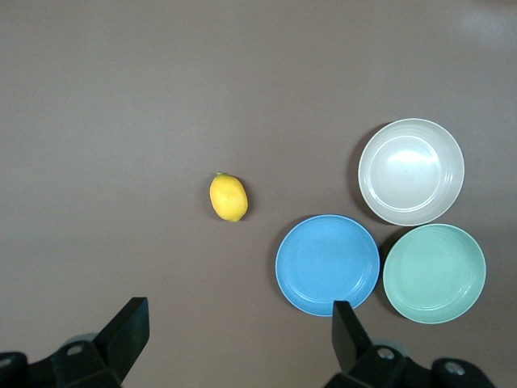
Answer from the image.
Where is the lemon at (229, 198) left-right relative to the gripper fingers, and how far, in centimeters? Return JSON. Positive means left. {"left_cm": 5}
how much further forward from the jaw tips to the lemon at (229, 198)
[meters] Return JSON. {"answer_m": 0.38}
